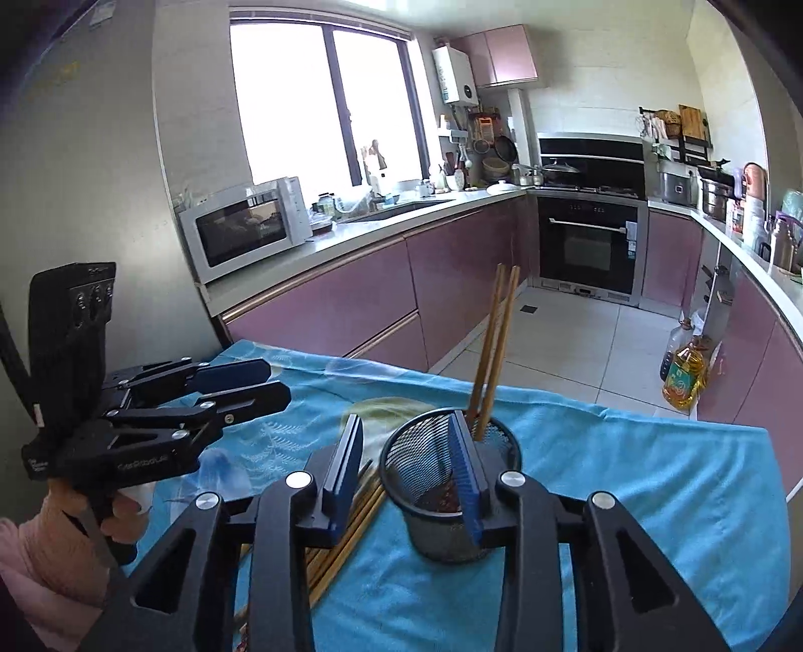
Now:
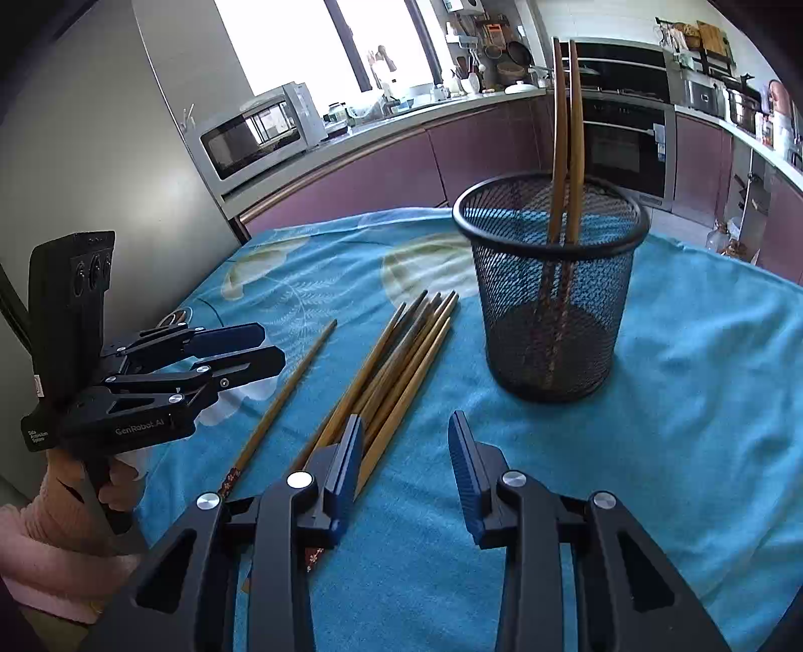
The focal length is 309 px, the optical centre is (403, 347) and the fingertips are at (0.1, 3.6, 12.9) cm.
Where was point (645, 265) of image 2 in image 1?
[559, 443]
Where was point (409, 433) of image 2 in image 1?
[348, 572]
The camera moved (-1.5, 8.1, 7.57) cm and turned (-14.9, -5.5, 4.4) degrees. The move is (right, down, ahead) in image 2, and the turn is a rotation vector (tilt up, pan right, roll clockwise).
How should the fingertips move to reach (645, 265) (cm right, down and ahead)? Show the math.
Match in image 1: (559, 443)
Lens distortion: too large to triangulate
Estimated depth ≈ 19.4 cm
Right of the camera ≈ 20.4 cm
Down from the camera ≈ -7.0 cm
From the fingertips = (right, down, depth) - fingertips = (20.4, -7.0, 19.4) - (0.1, 3.6, 12.9) = (20.3, -10.6, 6.5) cm
Between the fingers? no
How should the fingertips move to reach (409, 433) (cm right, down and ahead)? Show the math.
Match in image 1: (348, 572)
Lens distortion: too large to triangulate
Estimated depth ≈ 17.0 cm
Right of the camera ≈ 0.3 cm
Down from the camera ≈ 4.9 cm
From the fingertips = (right, down, depth) - fingertips = (0.3, 4.9, 17.0) - (0.1, 3.6, 12.9) = (0.2, 1.3, 4.1) cm
Between the fingers? no
